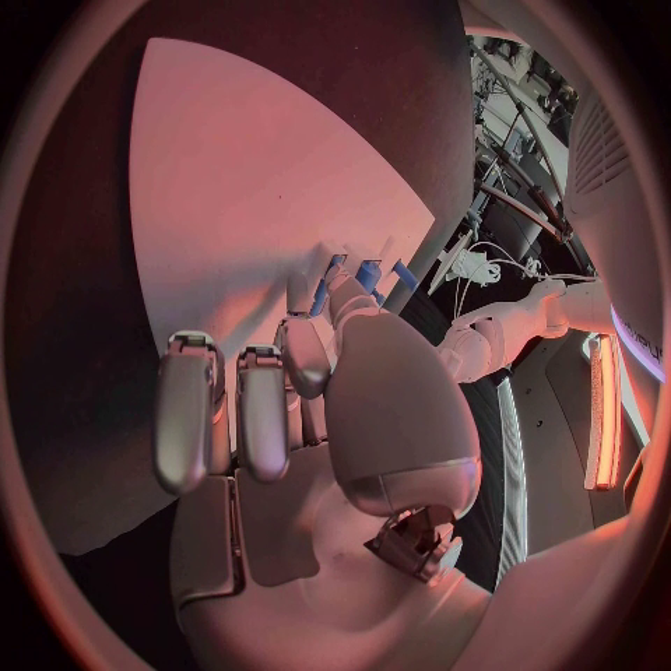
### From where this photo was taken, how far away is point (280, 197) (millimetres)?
83

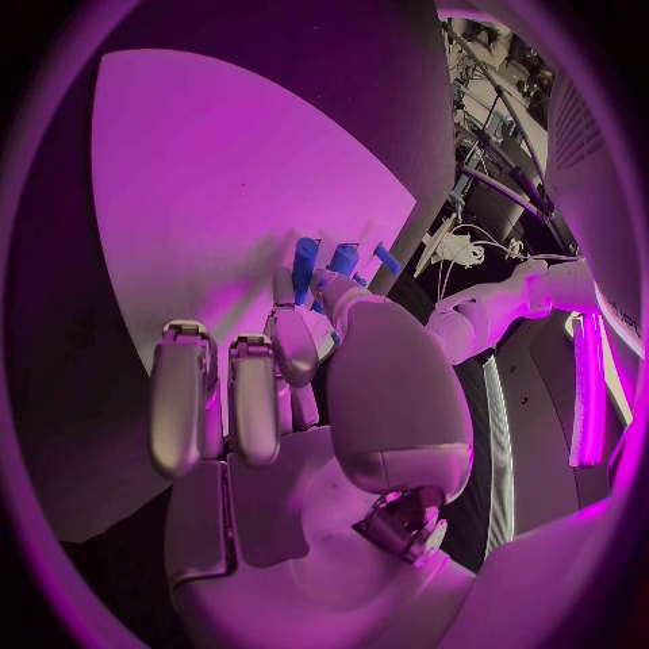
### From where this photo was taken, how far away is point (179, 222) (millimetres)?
62

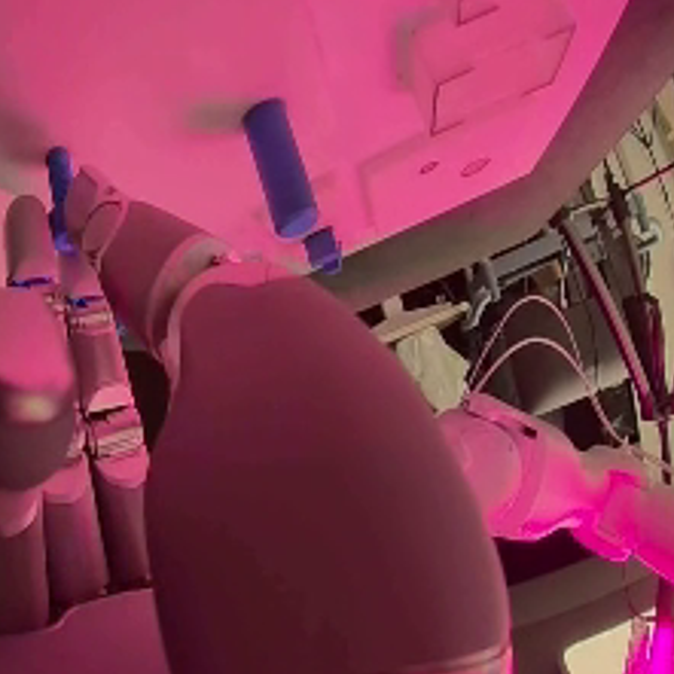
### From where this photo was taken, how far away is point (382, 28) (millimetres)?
141

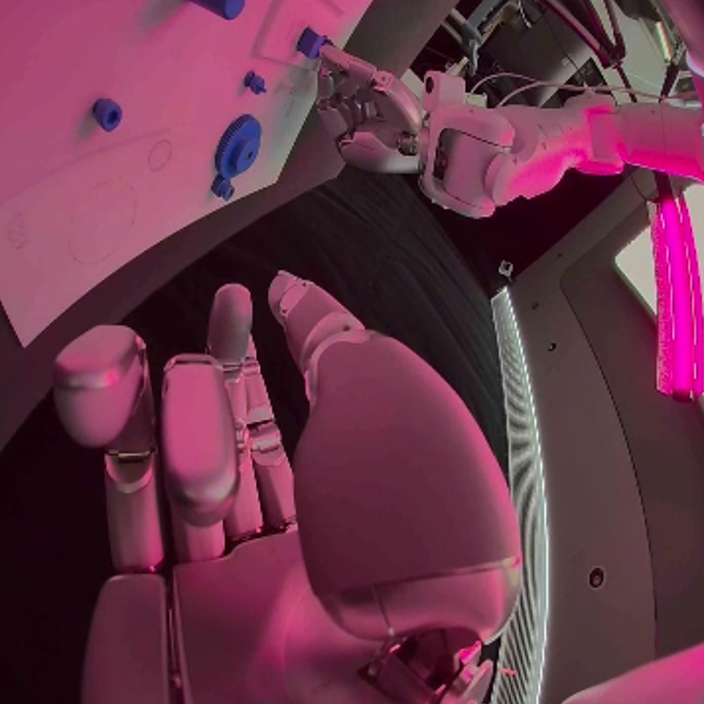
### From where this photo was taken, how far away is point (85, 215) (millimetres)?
110

